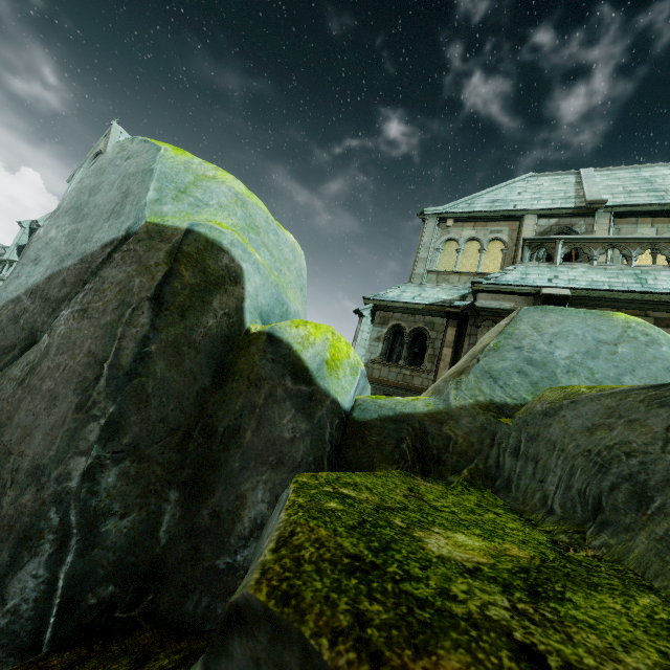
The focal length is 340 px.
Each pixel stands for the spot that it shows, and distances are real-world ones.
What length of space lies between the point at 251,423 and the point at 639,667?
6.05 ft

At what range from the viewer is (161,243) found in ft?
7.34

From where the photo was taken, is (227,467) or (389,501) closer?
(389,501)

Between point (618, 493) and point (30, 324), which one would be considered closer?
point (618, 493)

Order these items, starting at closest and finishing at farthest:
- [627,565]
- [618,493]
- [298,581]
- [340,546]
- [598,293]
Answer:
[298,581]
[340,546]
[627,565]
[618,493]
[598,293]

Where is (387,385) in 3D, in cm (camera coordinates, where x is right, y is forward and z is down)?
(218, 1381, 209)

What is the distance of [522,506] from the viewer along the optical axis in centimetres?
157

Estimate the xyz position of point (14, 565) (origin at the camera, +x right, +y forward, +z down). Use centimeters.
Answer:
(-143, 149, 103)

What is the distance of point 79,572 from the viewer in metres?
1.58

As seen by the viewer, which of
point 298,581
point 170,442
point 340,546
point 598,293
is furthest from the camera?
point 598,293

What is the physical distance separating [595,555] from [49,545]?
220cm

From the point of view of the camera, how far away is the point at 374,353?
1475 cm

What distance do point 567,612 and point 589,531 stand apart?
754 mm

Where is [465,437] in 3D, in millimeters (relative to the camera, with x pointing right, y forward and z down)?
(834, 2143, 653)

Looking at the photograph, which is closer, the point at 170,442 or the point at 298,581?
the point at 298,581

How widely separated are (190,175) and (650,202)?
17.5 m

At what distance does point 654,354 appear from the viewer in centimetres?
224

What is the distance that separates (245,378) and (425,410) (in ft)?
4.16

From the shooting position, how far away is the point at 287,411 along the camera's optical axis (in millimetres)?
2150

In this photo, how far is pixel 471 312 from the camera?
11875 millimetres

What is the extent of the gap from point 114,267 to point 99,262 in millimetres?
327

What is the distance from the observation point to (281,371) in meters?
2.26

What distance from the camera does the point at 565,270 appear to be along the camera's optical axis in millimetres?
11141
